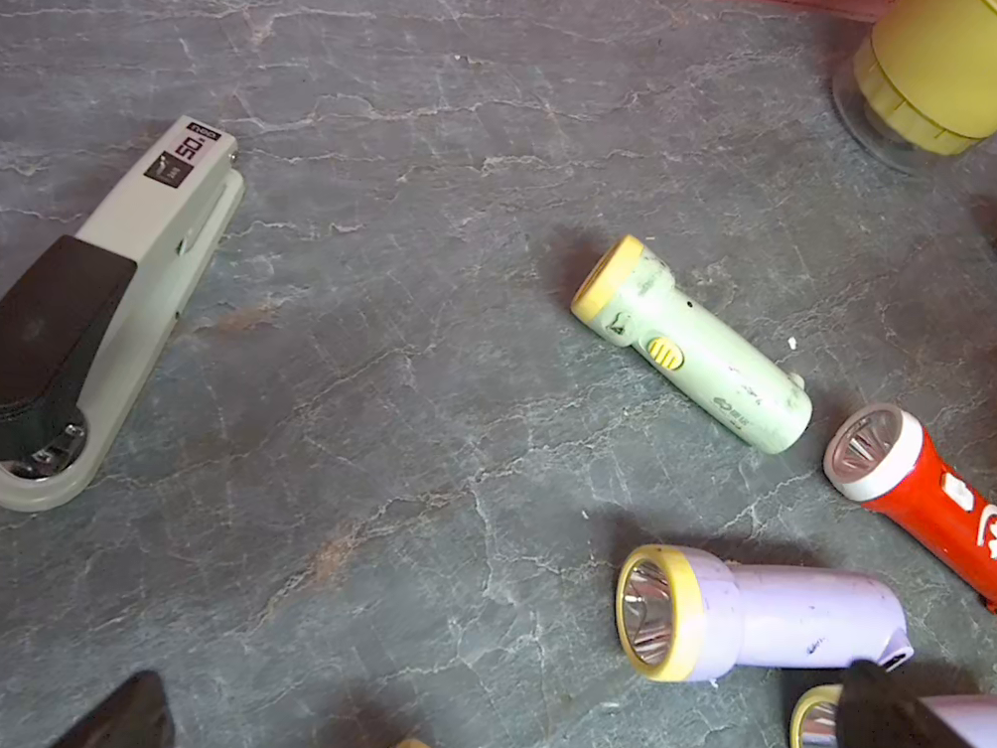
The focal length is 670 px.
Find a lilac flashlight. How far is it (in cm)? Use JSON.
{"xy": [706, 616], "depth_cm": 24.0}
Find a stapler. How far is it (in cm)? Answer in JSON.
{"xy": [58, 360], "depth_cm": 19.7}
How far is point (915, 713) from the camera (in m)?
0.081
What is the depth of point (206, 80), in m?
0.333
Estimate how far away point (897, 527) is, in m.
0.346
